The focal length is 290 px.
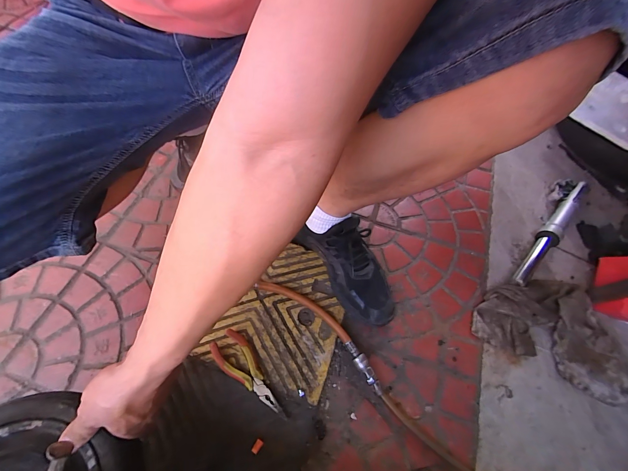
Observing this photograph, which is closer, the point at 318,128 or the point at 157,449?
the point at 318,128

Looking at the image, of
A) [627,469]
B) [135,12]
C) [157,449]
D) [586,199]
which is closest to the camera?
[135,12]

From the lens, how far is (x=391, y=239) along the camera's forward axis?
61.0 cm

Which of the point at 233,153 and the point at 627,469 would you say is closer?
the point at 233,153

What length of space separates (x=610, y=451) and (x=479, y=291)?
0.313 metres

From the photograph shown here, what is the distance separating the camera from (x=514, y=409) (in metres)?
0.473

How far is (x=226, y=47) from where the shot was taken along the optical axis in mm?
316

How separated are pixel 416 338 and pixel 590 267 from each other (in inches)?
17.18

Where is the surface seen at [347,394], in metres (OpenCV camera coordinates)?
(0.055, 0.263, 0.472)

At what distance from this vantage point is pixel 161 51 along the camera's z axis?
12.71 inches

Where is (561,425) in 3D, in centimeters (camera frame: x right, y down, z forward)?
(40.5, 31.0, 46.7)

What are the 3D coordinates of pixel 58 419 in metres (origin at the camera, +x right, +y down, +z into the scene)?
(-0.283, 0.204, 0.317)

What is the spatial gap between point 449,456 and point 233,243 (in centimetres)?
47.8

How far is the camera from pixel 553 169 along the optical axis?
744mm

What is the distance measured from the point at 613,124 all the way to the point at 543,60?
901mm

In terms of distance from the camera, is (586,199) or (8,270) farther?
(586,199)

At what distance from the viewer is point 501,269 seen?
23.31 inches

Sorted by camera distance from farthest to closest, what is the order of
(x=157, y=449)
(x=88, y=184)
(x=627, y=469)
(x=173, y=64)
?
(x=627, y=469) > (x=157, y=449) > (x=88, y=184) > (x=173, y=64)

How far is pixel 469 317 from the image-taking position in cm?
53.4

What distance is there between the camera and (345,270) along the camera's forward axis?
0.487m

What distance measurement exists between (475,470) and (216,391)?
1.333ft

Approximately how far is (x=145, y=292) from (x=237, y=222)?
430mm

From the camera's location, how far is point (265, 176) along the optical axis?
0.638 feet
